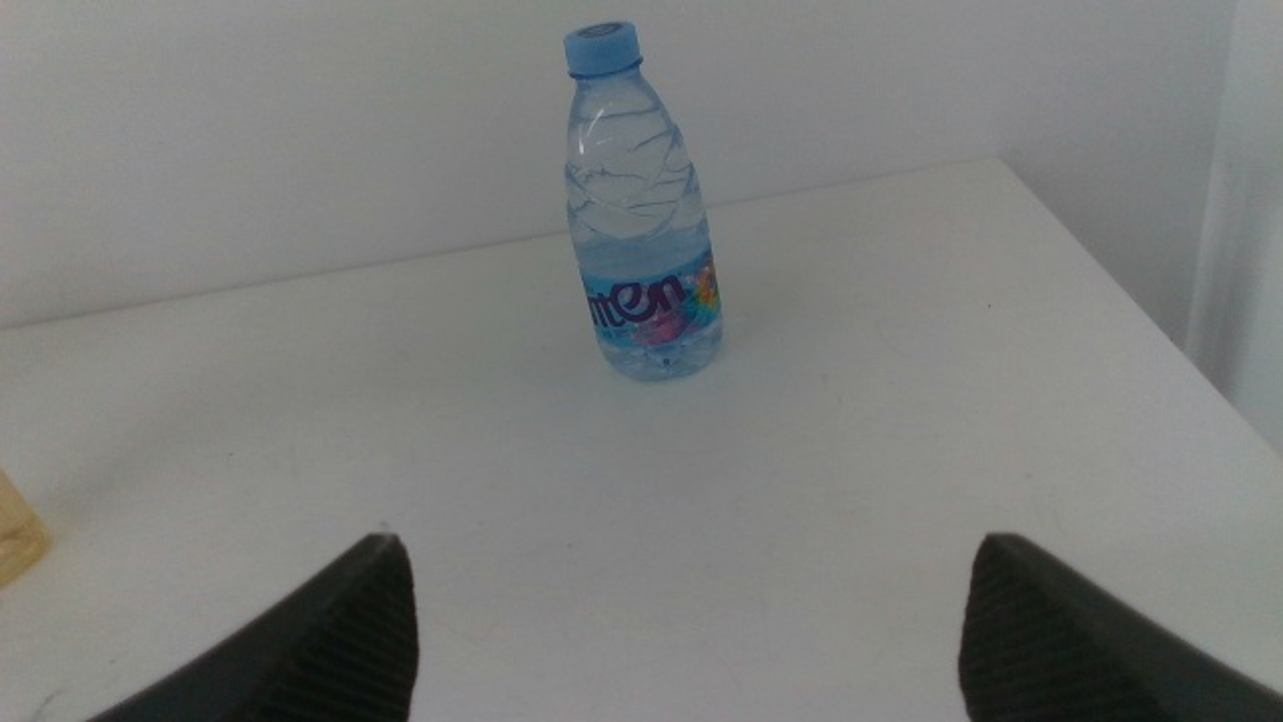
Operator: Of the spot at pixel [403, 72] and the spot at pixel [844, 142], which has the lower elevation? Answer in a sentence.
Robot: The spot at pixel [844, 142] is lower.
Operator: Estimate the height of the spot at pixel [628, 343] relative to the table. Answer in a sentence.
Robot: Its height is 2.9 cm.
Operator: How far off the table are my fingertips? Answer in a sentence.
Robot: The drop is 16.1 cm.
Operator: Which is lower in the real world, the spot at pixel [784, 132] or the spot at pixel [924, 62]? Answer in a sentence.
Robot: The spot at pixel [784, 132] is lower.
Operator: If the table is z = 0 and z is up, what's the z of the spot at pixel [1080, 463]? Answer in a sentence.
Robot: Its height is 0.0 cm.
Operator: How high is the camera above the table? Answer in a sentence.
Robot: The camera is at 24.9 cm.
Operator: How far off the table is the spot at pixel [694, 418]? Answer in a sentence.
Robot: It's 0.0 cm up.
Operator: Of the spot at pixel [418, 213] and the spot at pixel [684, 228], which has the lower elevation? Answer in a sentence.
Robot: It's the spot at pixel [418, 213].
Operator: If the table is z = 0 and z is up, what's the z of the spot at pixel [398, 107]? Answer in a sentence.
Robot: It's 10.5 cm up.
